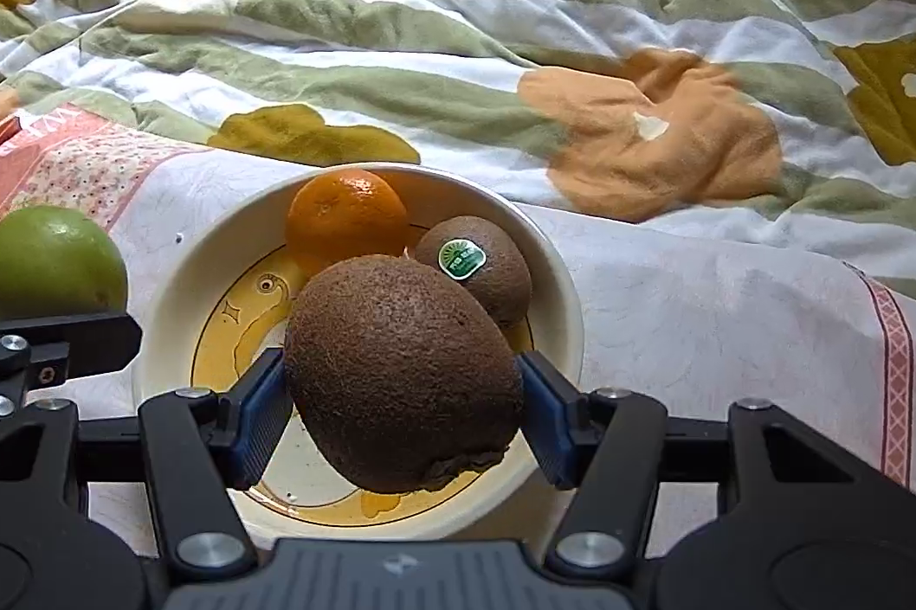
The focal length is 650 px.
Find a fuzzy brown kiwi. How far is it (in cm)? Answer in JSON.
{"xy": [405, 387], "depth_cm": 11.6}
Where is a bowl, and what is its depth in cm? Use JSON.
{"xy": [222, 305], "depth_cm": 32.3}
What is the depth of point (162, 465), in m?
0.07
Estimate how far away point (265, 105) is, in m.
0.76
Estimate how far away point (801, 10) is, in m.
0.75
